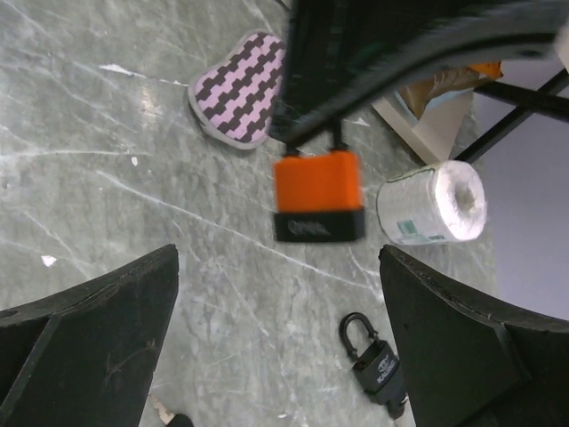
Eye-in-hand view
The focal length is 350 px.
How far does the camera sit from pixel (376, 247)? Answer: 457 millimeters
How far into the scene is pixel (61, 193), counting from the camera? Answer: 283 millimeters
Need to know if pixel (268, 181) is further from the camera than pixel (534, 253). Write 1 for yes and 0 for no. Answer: 0
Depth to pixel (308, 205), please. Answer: 164 millimeters
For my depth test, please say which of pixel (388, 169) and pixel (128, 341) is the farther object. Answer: pixel (388, 169)
